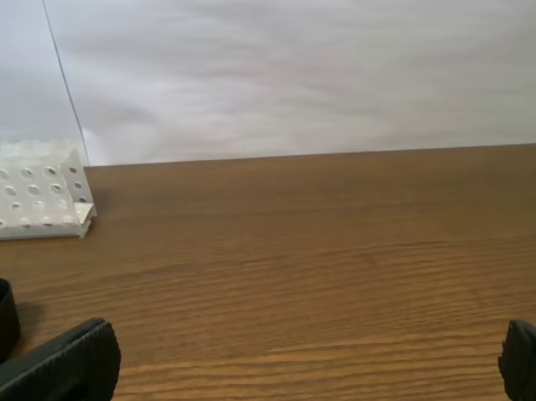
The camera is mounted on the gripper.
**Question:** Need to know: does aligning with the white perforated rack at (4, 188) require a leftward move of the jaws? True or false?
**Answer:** true

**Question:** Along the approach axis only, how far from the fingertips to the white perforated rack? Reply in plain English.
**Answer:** Around 0.265 m to go.

